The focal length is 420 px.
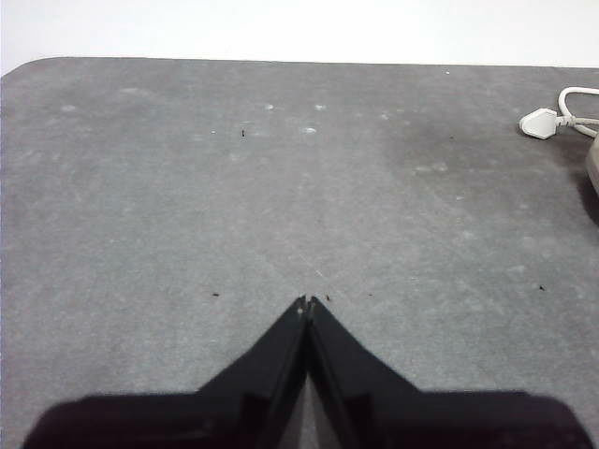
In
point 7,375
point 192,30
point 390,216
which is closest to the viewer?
point 7,375

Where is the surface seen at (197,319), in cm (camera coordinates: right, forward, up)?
(-6.5, 25.3, -5.6)

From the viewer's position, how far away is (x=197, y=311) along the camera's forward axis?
0.848 feet

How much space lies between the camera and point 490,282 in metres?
0.290

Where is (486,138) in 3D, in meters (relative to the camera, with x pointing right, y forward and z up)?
(0.200, 0.476, 0.096)

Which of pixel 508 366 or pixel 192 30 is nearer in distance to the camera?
pixel 508 366

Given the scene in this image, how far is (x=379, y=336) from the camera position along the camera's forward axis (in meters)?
0.249

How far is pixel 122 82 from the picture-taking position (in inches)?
22.35

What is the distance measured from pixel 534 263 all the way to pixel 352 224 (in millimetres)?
135

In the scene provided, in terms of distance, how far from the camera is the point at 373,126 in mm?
488

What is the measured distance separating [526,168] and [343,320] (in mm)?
279

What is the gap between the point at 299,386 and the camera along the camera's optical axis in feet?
0.350

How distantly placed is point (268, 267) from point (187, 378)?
92mm

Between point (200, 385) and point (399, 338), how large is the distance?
11.4 cm

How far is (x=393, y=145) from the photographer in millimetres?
452

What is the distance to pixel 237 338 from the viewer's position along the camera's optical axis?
0.800 feet

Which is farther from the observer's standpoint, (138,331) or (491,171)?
(491,171)
